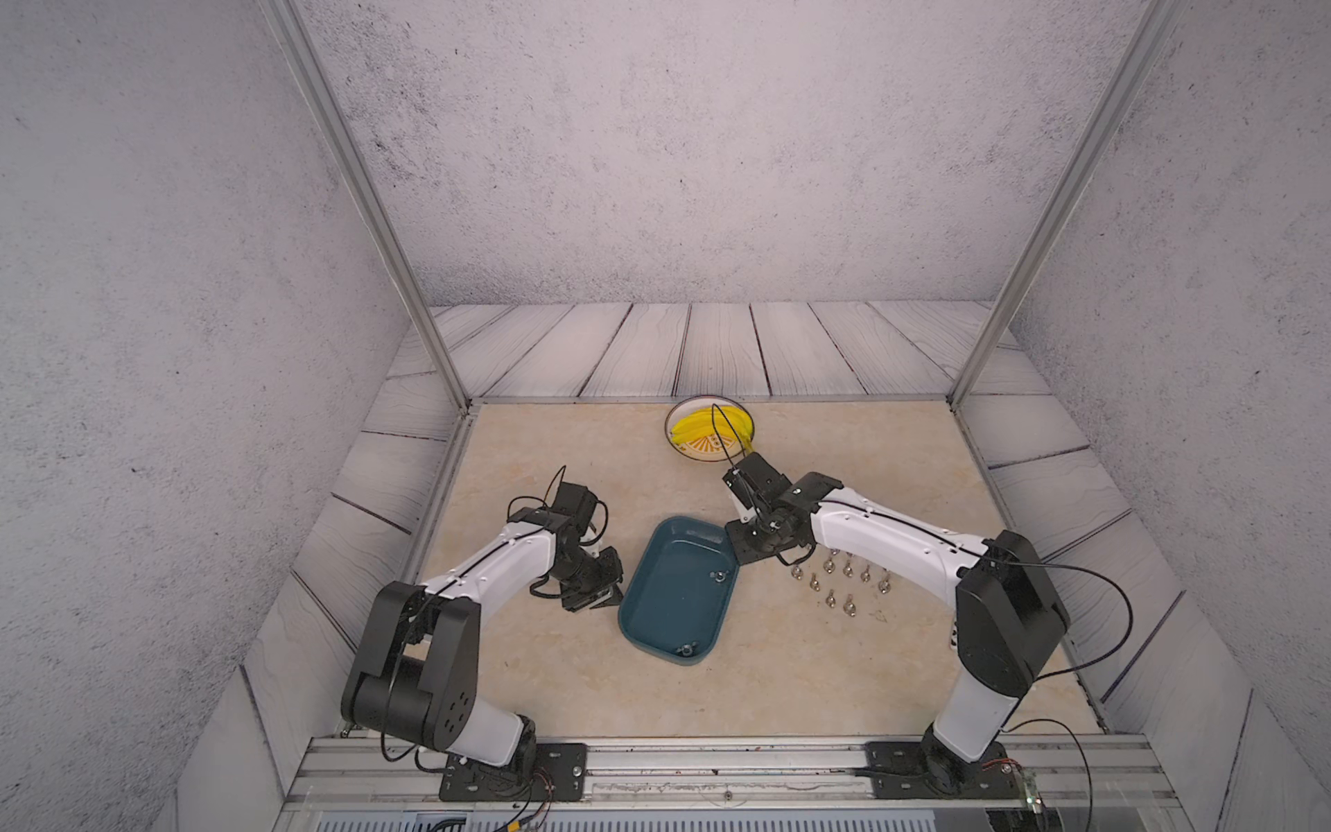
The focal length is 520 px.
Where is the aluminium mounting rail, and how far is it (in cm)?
(622, 772), 76.1 cm
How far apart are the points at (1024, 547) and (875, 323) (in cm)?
72.8
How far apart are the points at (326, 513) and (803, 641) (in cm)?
77.7
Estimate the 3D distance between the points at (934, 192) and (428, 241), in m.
0.916
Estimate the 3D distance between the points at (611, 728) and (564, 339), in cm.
76.1
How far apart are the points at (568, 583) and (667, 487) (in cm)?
36.8
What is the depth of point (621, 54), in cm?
76.3
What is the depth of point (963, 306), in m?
1.085
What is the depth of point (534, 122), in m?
0.830
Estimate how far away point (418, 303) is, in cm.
104.3
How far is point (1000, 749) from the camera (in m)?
0.758
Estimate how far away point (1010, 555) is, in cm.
48.0
